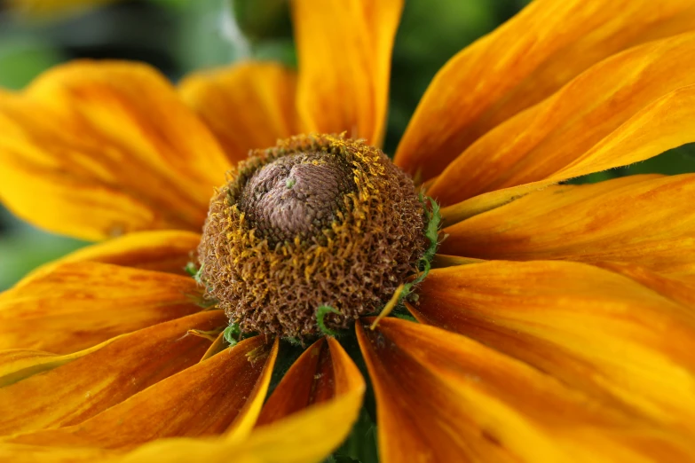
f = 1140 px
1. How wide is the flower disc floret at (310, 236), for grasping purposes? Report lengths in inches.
0.8 in.
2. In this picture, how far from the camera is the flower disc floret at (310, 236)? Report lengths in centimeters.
9.6 cm.
